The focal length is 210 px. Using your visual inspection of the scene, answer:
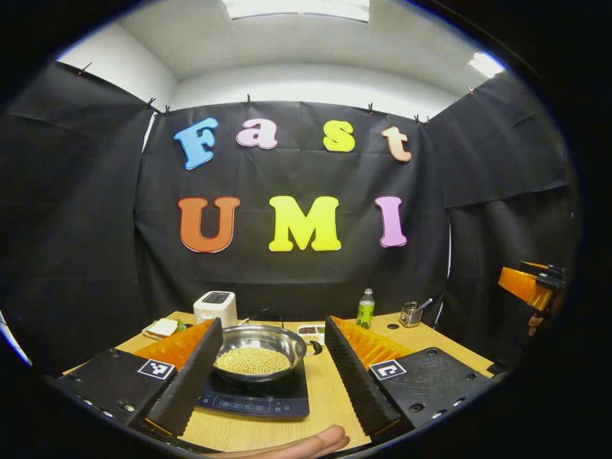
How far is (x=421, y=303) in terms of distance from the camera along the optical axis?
2.988 feet

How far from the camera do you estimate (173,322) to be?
0.540 meters

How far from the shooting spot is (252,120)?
1008mm

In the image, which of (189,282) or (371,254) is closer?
(189,282)

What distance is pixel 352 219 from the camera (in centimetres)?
100.3

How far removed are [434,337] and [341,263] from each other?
586 mm

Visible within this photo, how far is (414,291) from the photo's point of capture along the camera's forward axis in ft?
3.045

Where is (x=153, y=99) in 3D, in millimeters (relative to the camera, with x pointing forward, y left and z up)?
(757, 926, 974)

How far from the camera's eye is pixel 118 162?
0.621m

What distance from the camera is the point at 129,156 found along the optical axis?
2.254 feet

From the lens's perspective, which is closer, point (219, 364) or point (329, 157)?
point (219, 364)

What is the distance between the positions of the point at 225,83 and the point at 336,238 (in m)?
1.468

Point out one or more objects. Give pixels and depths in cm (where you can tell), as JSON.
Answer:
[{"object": "white toaster", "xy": [215, 307], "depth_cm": 56.0}, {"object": "wooden tabletop", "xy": [329, 398]}, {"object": "pot", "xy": [258, 352], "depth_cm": 46.7}, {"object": "induction cooktop", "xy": [255, 396]}, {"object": "small divided tray", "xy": [310, 330], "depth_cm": 68.2}, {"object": "green bottle", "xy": [364, 308], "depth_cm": 65.5}]

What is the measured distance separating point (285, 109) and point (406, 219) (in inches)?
39.72

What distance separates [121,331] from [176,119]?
1416 millimetres

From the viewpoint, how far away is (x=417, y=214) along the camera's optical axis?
1.004 meters

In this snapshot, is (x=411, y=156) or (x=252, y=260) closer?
(x=252, y=260)

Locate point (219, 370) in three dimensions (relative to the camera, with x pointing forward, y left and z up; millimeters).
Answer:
(319, 179, -360)
